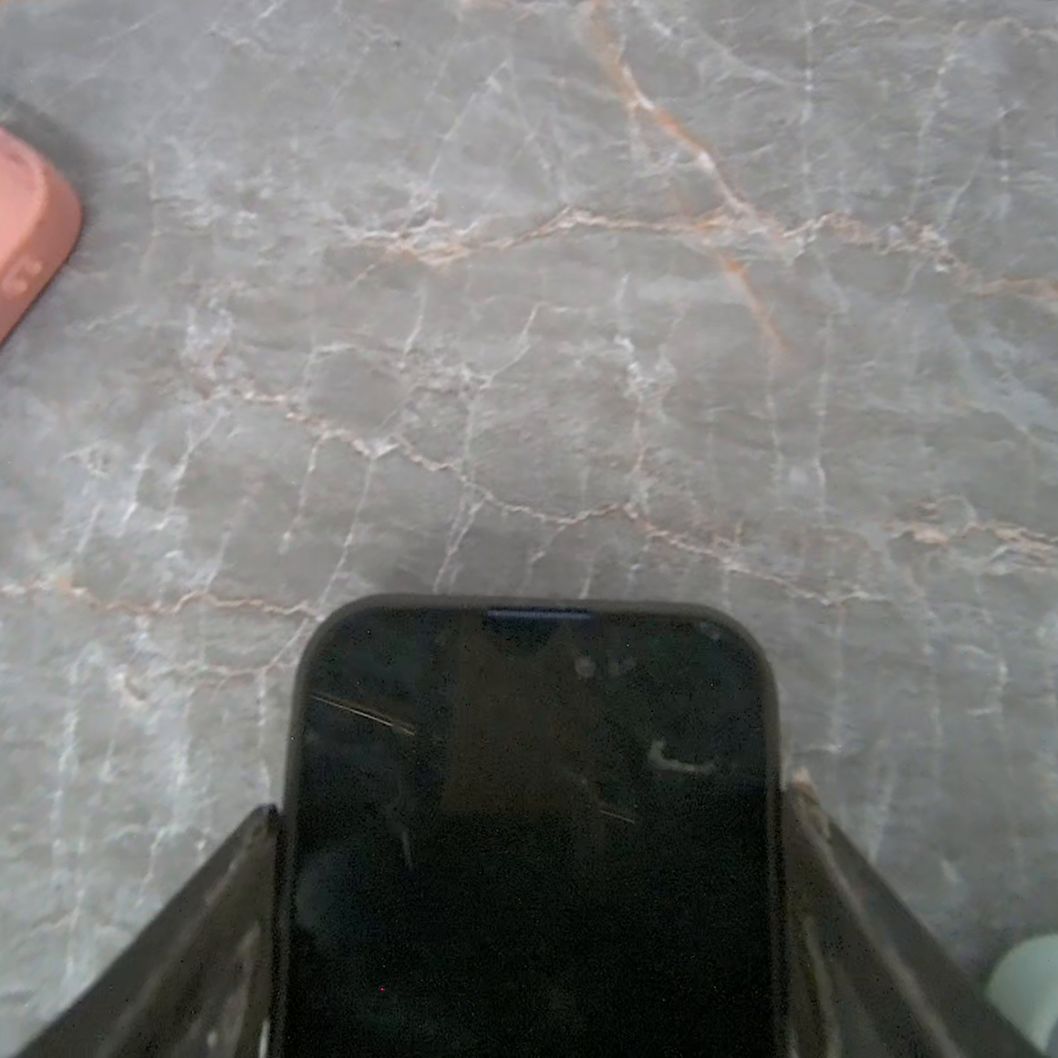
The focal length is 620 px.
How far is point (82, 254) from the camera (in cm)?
12.9
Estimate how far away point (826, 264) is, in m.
0.120
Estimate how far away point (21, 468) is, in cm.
12.1
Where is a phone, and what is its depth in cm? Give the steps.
Location: (530, 877)
Edges: (284, 828), (779, 828)
Span in pixels = 779 − 284 = 495 px
Physical span ≈ 6.9 cm
Depth = focal length × physical span ÷ span in pixels = 620 × 6.9 ÷ 495 = 8.6 cm
